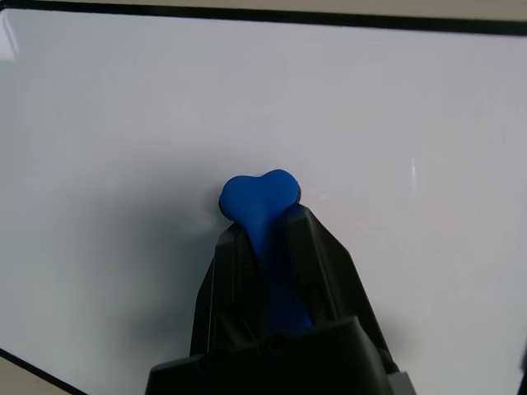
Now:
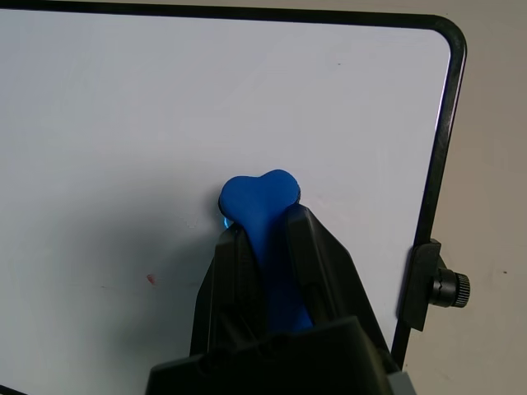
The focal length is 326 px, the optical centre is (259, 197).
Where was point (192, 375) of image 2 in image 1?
on the gripper
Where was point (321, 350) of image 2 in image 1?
on the gripper
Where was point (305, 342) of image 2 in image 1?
on the gripper
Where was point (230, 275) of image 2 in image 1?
on the gripper
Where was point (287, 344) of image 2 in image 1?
on the gripper
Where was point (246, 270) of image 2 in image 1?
on the gripper
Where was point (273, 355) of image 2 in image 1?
on the gripper
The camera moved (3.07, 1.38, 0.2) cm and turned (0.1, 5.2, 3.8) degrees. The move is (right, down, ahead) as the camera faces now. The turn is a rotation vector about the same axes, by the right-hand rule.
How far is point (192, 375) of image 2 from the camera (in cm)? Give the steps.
In image 1: it moves with the camera, so can't triangulate
Depth by eye ≈ 6.7 cm
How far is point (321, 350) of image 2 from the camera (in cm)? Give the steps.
In image 1: it moves with the camera, so can't triangulate
Depth by eye ≈ 6.2 cm
